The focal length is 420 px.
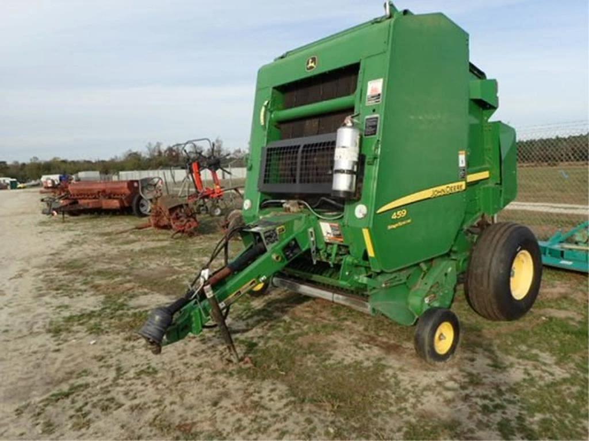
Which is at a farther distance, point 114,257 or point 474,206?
point 114,257

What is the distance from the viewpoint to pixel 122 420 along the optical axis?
9.43ft

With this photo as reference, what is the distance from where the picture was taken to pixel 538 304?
482 cm

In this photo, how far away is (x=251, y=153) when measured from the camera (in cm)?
462

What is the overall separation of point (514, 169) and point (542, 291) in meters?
1.59

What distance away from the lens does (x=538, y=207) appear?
11.3 meters

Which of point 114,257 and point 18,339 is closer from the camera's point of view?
point 18,339

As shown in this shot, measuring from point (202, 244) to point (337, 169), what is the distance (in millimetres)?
6243

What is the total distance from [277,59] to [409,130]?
1.79 meters

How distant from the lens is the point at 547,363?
3480 millimetres

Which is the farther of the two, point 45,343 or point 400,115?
point 45,343

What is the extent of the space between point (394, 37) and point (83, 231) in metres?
11.4

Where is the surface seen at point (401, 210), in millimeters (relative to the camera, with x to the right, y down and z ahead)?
(897, -84, 3516)

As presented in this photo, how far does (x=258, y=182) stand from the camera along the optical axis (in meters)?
4.41

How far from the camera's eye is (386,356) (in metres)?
3.65

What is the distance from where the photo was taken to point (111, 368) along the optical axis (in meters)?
3.61

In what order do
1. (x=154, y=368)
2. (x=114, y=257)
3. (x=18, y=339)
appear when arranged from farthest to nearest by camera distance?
1. (x=114, y=257)
2. (x=18, y=339)
3. (x=154, y=368)

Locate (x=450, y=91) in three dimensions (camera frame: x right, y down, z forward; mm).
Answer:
(1438, -1189, 3873)

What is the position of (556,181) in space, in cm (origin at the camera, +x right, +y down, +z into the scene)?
(1155, -174, 1855)

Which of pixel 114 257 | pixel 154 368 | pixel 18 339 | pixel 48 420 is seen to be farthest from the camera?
pixel 114 257

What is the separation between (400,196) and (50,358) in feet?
11.3

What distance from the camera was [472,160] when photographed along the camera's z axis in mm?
4441

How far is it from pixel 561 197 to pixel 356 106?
13848 millimetres
